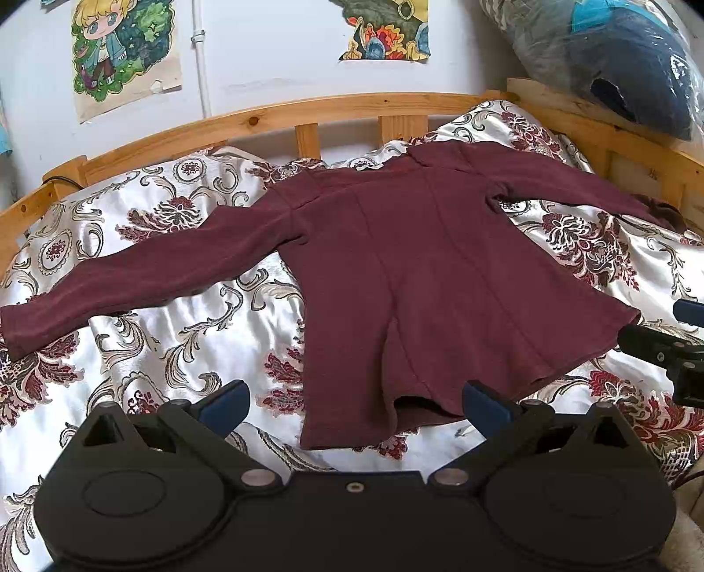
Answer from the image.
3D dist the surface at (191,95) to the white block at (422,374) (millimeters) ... not in frame
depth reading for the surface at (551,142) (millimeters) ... 555
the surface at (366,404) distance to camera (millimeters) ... 261
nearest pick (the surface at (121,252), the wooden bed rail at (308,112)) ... surface at (121,252)
